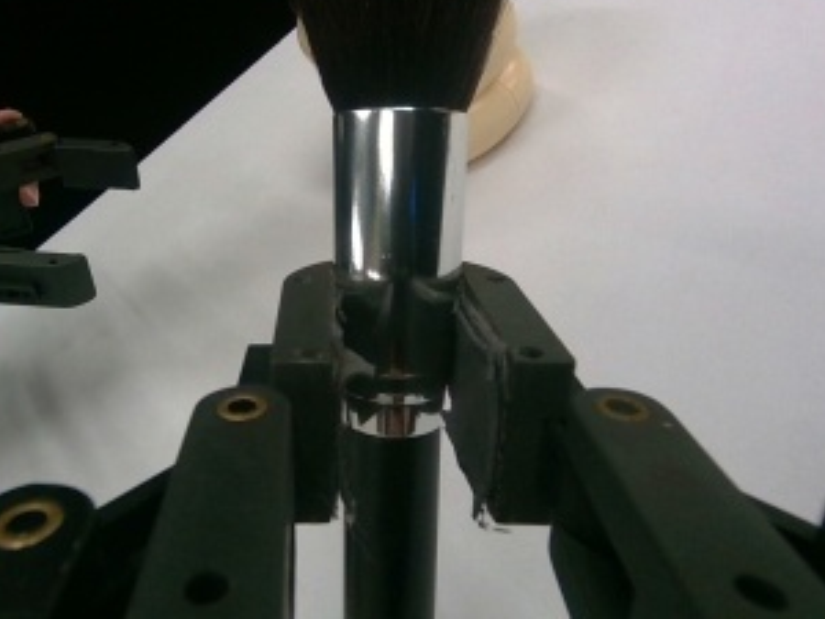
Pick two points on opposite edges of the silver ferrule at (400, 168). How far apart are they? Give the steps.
Real size ~ 2.4 cm
Edges: (400, 108), (400, 279)
Size in pixels = 279 - 108 = 171 px
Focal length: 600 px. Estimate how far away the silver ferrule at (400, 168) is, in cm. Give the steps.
Distance = focal length * real size / size in pixels = 600 * 2.4 / 171 = 8.4 cm
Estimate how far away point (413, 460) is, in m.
0.087
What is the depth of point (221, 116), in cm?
50.4
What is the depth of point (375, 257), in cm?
8.6
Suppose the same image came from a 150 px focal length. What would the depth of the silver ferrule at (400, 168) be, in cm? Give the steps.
Distance = focal length * real size / size in pixels = 150 * 2.4 / 171 = 2.1 cm
